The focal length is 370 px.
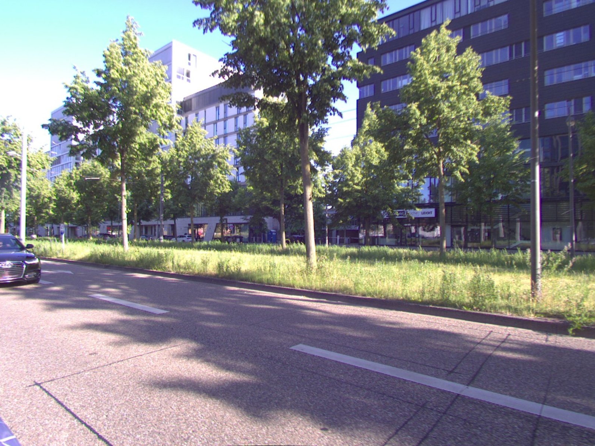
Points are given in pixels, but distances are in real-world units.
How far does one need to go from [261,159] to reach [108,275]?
45.2 feet

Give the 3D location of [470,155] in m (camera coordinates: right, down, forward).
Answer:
(9.31, -3.57, 20.77)

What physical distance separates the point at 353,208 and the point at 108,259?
2064 centimetres

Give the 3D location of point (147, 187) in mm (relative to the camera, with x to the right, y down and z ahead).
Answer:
(-14845, -3448, 35613)

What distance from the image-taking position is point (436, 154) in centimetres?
1935

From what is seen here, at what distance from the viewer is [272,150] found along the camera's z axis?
2382 centimetres

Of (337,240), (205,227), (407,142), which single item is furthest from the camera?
(205,227)

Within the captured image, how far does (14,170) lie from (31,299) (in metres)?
25.1

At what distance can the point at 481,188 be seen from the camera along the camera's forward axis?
26.2 metres

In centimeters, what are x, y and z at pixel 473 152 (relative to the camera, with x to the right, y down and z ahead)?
(969, -381, 2125)

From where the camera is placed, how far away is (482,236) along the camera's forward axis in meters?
40.8

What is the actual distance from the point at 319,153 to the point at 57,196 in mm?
41219

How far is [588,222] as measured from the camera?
35632mm

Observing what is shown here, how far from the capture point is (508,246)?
4212 cm

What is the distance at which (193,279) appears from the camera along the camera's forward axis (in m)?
11.0

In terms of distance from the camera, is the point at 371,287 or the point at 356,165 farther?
the point at 356,165

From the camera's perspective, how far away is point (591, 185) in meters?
23.1

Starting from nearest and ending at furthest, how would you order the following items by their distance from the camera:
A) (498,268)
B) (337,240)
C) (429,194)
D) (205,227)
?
1. (498,268)
2. (429,194)
3. (337,240)
4. (205,227)

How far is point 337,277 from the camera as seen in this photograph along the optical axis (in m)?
9.13

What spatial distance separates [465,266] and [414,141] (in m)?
6.68

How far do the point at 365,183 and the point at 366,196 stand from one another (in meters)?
3.08

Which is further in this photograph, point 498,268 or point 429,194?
point 429,194
